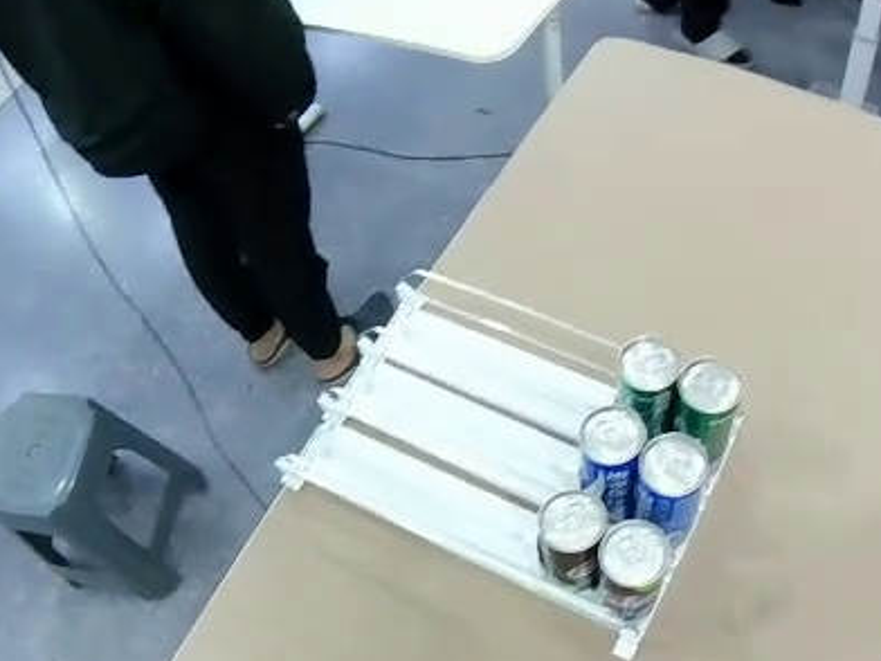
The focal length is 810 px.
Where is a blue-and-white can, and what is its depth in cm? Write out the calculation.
Location: (673, 462)
Edge pixels: (640, 479), (703, 495)
Apparent size = √((703 − 640)² + (495 − 479)²) = 65 px
Physical size ≈ 5.0 cm
Distance = focal length × physical size ÷ apparent size = 810 × 5.0 ÷ 65 = 62.3 cm
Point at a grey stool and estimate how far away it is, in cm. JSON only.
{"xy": [57, 444], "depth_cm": 144.3}
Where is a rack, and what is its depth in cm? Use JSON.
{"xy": [448, 437], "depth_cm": 78.8}
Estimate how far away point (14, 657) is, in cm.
169.7
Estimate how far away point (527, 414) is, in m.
0.787
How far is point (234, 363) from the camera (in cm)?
199.3
